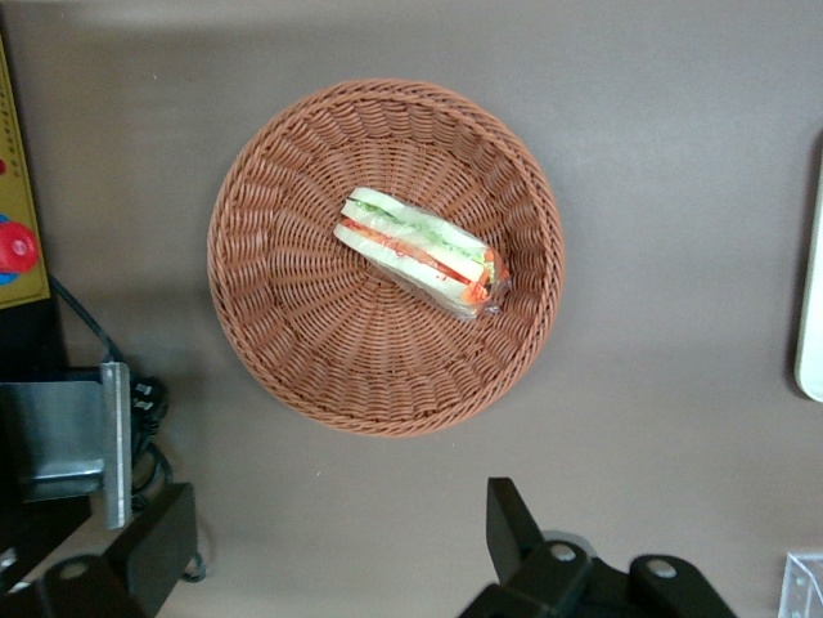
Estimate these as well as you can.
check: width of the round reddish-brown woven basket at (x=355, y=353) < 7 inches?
no
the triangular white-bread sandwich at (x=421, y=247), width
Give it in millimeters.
49 millimeters
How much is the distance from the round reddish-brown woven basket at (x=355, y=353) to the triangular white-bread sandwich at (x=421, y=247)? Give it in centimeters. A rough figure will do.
16 centimeters
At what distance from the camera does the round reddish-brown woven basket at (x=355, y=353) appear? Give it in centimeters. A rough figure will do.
47 centimeters
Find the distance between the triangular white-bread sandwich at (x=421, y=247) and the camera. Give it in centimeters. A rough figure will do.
35 centimeters
